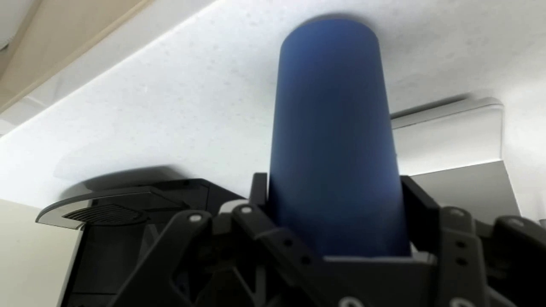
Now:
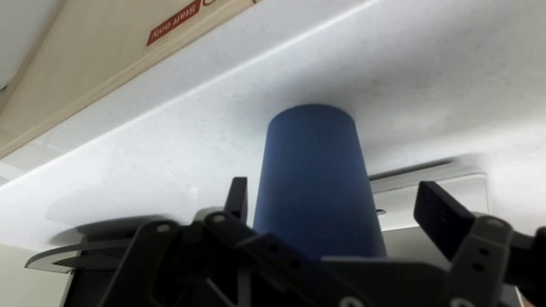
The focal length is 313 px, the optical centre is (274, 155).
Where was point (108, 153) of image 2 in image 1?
[117, 89]
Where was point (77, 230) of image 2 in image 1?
[85, 185]
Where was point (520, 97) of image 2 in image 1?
out of view
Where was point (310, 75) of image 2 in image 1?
out of view
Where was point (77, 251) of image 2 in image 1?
[88, 201]
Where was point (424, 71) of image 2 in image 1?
out of view
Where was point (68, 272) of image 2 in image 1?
[78, 227]
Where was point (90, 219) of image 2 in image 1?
[99, 172]
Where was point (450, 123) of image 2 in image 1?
[470, 48]
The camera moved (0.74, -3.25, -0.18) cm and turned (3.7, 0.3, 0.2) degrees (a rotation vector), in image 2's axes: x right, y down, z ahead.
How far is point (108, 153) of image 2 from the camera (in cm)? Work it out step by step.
In image 1: (117, 89)
Lens distortion: small
Corrected for the turn = (117, 89) rotated by (-3.7, -0.3, -0.2) degrees = (117, 110)
Disparity in y = 110 - 153 = -43 px
Pixels from centre = 110 - 155 = -45 px
Depth = (focal length * move down - pixels from centre * move ahead) / disparity = (313 * (-3.25) - (-45) * (-0.18)) / (-43) = (-1017.25 - 8.1) / (-43) = -1025.35 / (-43) = 23.8 cm
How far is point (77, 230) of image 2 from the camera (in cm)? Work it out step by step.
In image 1: (85, 185)
Lens distortion: small
Corrected for the turn = (85, 185) rotated by (-3.7, -0.3, -0.2) degrees = (81, 206)
Disparity in y = 206 - 230 = -24 px
Pixels from centre = 206 - 155 = 51 px
Depth = (focal length * move down - pixels from centre * move ahead) / disparity = (313 * (-3.25) - 51 * (-0.18)) / (-24) = (-1017.25 - (-9.18)) / (-24) = -1008.07 / (-24) = 42.0 cm
